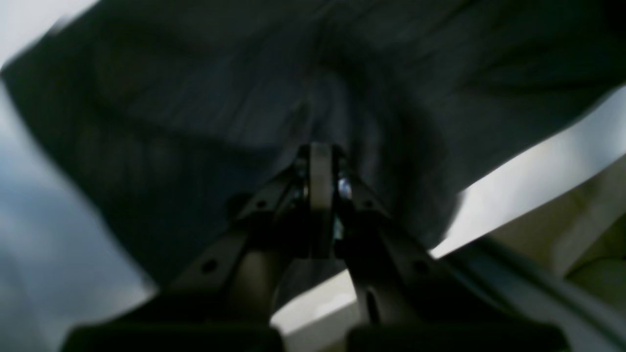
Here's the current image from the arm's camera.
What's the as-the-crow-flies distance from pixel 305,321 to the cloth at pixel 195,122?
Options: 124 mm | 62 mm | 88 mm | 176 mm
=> 176 mm
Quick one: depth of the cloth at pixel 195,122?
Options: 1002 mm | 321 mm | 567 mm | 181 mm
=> 181 mm
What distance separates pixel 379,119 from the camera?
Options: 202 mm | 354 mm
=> 202 mm
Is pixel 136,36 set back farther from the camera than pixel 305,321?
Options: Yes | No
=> No
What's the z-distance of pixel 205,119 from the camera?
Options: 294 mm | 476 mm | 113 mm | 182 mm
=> 182 mm
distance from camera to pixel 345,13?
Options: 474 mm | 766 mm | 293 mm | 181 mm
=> 181 mm
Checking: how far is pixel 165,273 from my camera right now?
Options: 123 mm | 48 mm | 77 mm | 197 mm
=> 197 mm
